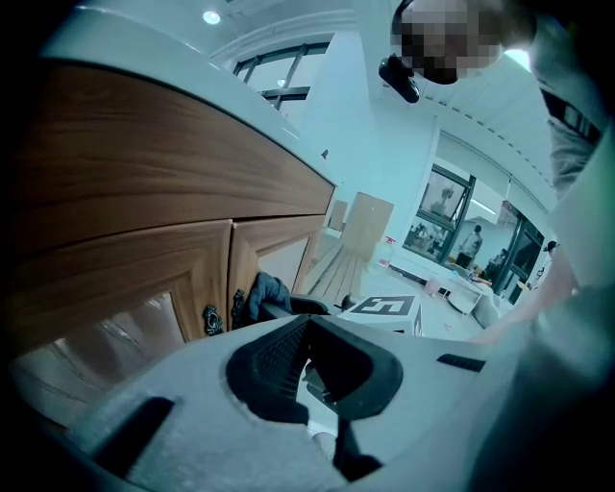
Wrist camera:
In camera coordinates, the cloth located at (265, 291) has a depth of nineteen centimetres.
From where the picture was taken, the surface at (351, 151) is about two hundred seven centimetres away.
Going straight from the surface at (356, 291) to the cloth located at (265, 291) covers one hundred eighteen centimetres.
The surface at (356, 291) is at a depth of one hundred twenty centimetres.
